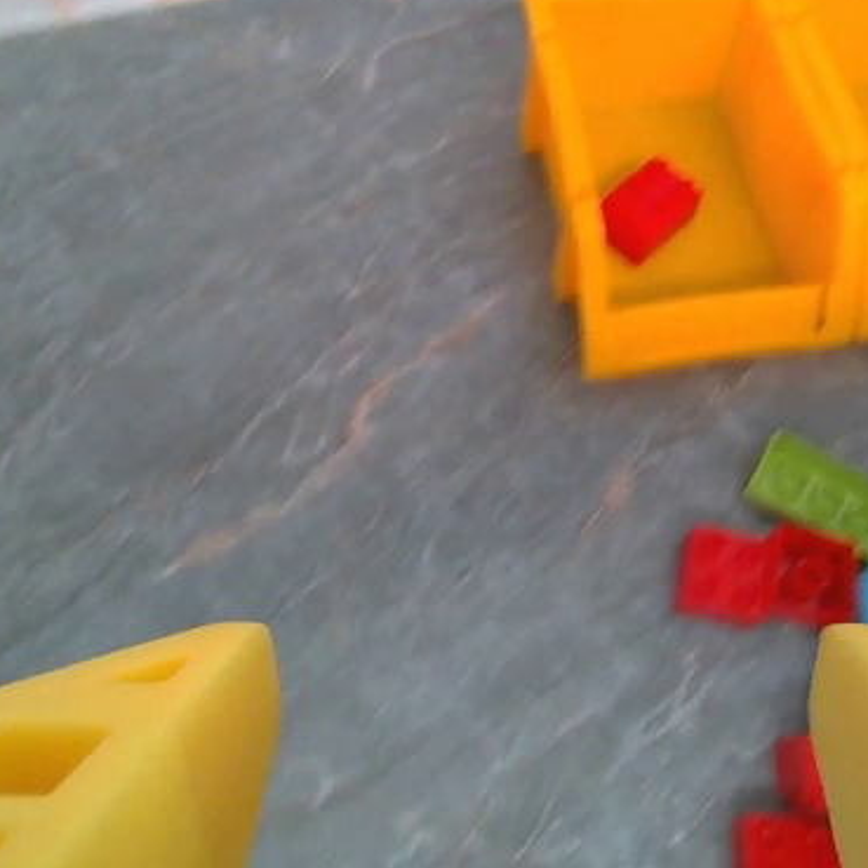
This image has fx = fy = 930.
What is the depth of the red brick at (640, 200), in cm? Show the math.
Actual size ≈ 3.3 cm
Edge pixels: (623, 182), (671, 234)
Apparent size = √((671 - 623)² + (234 - 182)²) = 71 px
Distance = focal length × actual size / apparent size = 930 × 3.3 / 71 = 43.2 cm
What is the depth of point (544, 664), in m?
0.352
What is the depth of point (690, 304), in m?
0.388
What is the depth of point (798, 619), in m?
0.358
